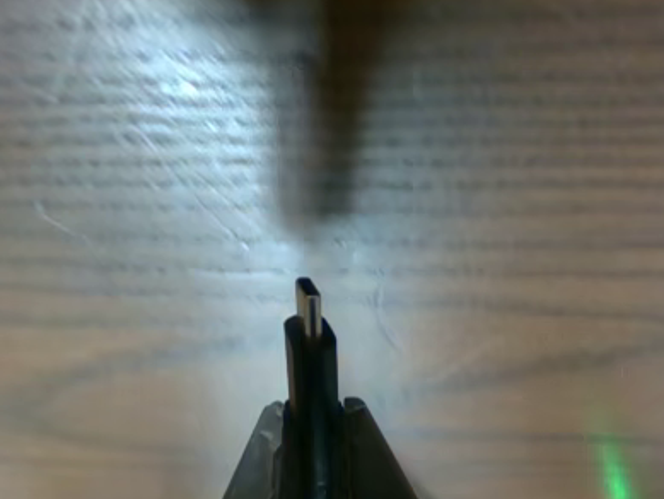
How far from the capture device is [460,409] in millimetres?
160

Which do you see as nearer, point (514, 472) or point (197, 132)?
point (197, 132)

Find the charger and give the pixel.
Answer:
(308,351)

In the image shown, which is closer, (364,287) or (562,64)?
(562,64)

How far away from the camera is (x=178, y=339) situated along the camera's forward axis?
0.128m

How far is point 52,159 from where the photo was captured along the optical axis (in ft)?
0.290

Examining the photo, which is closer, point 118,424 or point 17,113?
point 17,113

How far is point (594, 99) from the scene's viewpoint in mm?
85

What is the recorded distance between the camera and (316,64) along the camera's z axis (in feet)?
0.259

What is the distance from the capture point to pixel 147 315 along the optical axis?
0.397ft

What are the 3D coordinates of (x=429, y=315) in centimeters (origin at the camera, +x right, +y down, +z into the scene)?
(2.1, 1.5, 12.5)

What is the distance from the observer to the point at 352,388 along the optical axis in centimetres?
14.9

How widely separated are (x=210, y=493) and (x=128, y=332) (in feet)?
0.347

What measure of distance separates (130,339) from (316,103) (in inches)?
3.01

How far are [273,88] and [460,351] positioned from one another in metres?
0.083

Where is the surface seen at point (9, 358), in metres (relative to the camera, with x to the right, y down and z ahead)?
(-0.080, 0.027, 0.132)

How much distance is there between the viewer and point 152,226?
101 millimetres

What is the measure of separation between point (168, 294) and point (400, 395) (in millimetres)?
71
